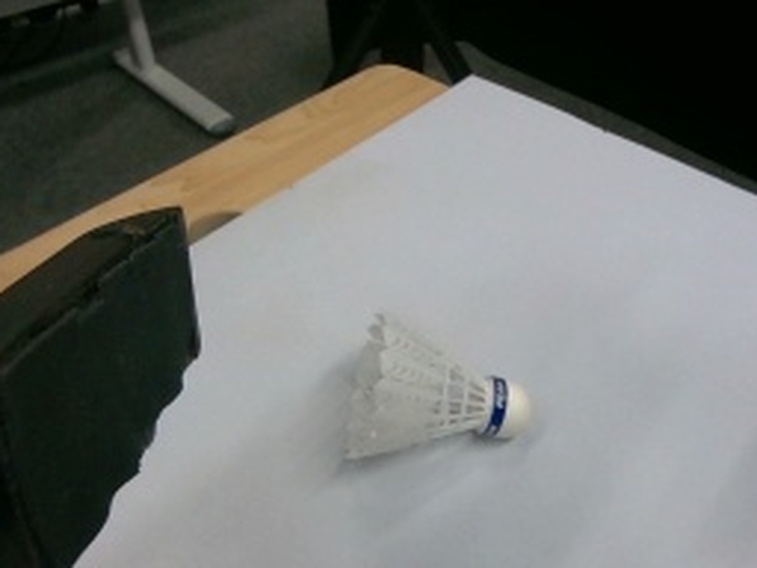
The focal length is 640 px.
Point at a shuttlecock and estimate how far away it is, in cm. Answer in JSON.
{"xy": [427, 394], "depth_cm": 26.0}
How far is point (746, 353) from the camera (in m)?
0.336
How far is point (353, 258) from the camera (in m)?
0.373
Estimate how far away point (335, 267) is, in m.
0.368
